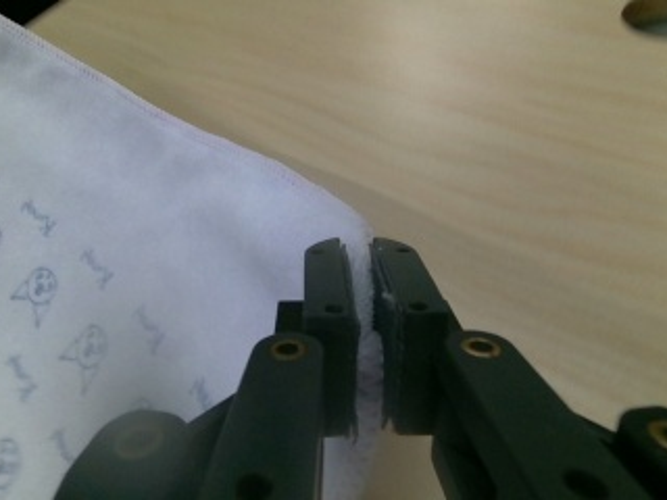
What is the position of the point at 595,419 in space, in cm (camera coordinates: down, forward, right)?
(5.6, 15.0, 8.5)

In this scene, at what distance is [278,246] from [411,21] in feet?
0.707

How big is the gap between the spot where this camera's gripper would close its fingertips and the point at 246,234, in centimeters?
7.2

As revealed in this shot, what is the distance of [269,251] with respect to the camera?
0.164m

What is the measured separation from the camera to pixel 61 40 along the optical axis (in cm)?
43.0

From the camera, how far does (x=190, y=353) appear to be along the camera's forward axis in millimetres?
175

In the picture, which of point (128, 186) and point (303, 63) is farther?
point (303, 63)

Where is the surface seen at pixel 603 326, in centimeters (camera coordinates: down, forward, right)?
(2.7, 16.6, 9.7)

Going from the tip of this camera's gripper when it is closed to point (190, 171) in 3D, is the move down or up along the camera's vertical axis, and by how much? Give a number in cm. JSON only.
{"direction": "up", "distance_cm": 4.0}

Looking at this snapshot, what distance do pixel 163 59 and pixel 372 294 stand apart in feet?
1.103

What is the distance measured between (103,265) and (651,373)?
0.215 m

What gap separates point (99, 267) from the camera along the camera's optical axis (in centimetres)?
19.8

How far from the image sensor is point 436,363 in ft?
0.254

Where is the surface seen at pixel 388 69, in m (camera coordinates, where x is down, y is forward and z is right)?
(-0.110, 0.277, 0.033)

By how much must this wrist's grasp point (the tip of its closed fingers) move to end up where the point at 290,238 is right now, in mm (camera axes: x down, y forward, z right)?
(-10, 46, -20)

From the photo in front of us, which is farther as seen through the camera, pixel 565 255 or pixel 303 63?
pixel 303 63

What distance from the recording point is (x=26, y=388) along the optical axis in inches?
7.51

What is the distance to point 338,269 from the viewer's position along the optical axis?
0.094 meters

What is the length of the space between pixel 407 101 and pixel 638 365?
0.561ft

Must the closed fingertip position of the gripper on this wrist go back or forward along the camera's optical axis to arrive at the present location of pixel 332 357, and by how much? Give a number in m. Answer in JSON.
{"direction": "back", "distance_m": 0.035}

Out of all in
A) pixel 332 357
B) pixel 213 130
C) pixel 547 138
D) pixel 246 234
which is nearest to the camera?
pixel 332 357

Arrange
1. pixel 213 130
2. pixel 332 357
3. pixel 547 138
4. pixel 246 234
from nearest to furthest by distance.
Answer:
pixel 332 357, pixel 246 234, pixel 547 138, pixel 213 130

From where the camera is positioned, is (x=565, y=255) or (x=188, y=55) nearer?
(x=565, y=255)

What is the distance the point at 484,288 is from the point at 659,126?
0.374 feet

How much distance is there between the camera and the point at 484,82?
0.822 feet

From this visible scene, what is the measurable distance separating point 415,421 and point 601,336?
0.372ft

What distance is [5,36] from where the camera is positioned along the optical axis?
0.793ft
